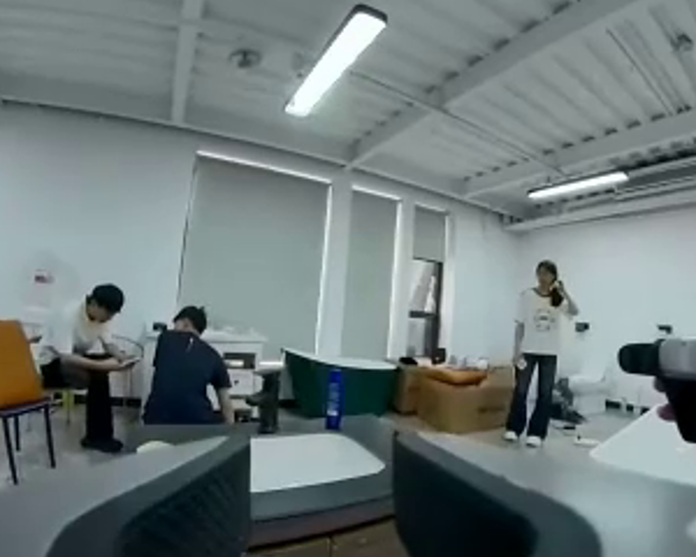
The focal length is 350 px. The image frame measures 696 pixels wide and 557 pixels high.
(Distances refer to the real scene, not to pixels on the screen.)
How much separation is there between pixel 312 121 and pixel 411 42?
1.507 meters

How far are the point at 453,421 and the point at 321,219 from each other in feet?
8.736

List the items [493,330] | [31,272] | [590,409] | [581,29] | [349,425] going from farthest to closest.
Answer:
[493,330]
[590,409]
[31,272]
[581,29]
[349,425]

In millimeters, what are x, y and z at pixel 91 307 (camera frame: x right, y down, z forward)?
(-1683, 202, 1984)

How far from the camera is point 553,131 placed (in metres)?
3.135

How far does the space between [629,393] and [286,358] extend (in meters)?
4.393

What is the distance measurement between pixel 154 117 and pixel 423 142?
9.268 ft

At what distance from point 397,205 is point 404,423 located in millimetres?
2762

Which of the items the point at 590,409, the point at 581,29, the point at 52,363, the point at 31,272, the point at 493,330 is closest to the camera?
the point at 581,29

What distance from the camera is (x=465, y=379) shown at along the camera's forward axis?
326.6 cm

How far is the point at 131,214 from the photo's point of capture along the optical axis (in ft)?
9.980

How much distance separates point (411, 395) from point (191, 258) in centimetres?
276.4

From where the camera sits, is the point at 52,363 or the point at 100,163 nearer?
the point at 52,363

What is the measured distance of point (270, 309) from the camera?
3.784m

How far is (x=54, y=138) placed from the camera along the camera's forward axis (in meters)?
2.622

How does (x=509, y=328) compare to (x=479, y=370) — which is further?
(x=509, y=328)

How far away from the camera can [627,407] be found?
3.782m

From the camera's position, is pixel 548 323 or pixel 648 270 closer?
pixel 548 323

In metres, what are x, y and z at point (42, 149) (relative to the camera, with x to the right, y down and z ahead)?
(-2.920, -1.222, 2.568)

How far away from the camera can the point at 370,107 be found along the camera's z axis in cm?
309.0

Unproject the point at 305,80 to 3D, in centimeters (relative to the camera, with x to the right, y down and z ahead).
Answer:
(-28.2, -133.0, 213.1)

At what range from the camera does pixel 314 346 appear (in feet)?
13.254

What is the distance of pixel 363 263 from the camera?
14.243 ft
